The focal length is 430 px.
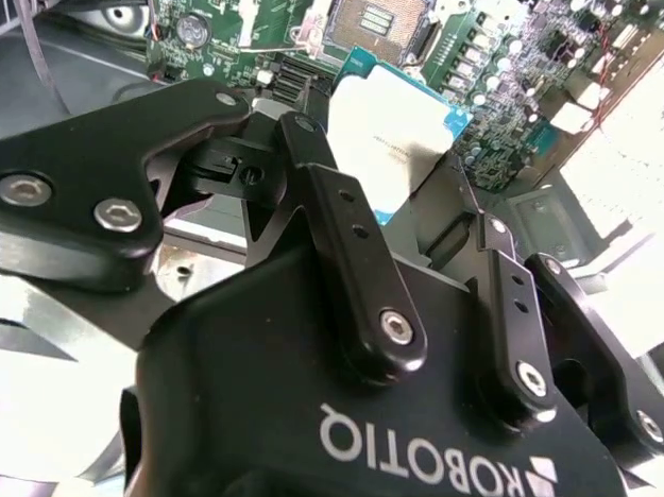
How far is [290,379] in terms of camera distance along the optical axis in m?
0.054

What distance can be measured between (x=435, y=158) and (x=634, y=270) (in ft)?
0.603

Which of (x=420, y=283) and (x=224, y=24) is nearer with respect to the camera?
(x=420, y=283)

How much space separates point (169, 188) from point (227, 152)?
0.015 metres

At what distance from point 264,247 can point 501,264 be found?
5.3 centimetres

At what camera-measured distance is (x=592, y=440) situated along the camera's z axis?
0.239 feet

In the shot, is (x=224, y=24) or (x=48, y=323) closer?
(x=48, y=323)

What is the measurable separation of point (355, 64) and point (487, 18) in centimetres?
19.5

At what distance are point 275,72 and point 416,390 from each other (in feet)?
0.913

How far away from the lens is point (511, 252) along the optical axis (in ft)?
0.344

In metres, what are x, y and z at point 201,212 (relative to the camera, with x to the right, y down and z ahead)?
(-0.071, -0.019, 0.231)

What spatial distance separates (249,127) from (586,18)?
276 mm

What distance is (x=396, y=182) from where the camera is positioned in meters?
0.139

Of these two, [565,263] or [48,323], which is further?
[565,263]

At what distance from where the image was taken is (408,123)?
12.9 centimetres

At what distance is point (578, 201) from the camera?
28.5cm

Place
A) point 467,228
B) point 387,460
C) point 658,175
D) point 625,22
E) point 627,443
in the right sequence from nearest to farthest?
point 387,460 < point 627,443 < point 467,228 < point 658,175 < point 625,22

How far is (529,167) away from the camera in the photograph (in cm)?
32.5

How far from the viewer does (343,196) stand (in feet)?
0.268

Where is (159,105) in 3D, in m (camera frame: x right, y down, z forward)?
(-0.034, -0.028, 0.083)

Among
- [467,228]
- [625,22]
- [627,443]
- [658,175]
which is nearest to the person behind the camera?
[627,443]

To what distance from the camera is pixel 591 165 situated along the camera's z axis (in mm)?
284

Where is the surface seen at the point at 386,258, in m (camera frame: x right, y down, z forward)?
(0.009, 0.002, 0.073)
